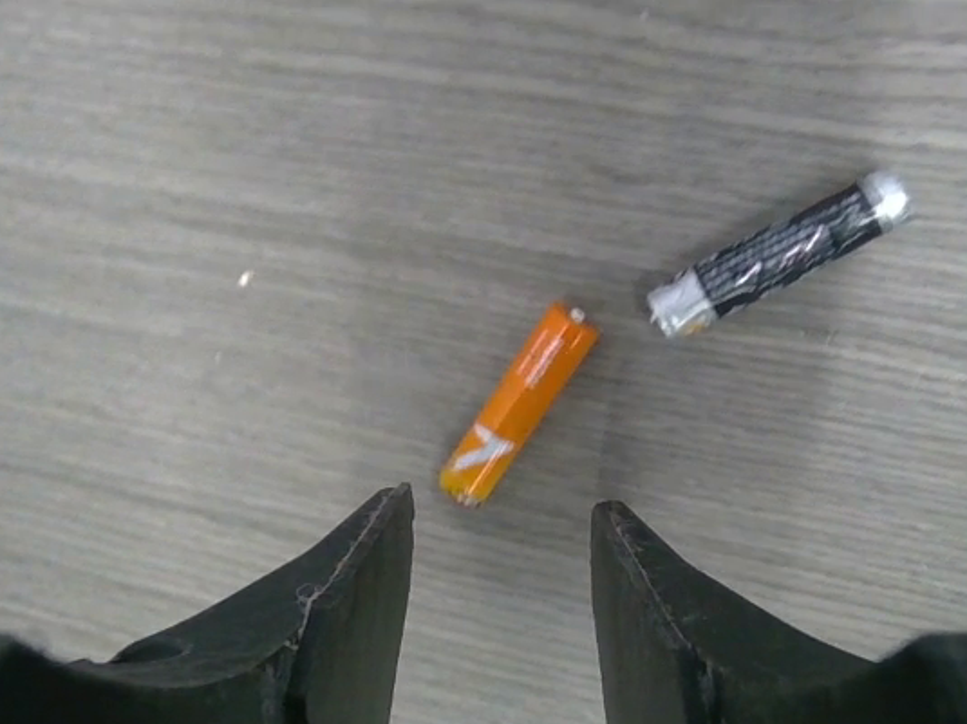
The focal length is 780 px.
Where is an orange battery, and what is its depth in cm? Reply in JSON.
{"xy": [559, 343], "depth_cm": 13.8}
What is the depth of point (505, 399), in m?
0.144
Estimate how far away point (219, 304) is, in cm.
15.9
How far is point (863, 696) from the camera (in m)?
0.042
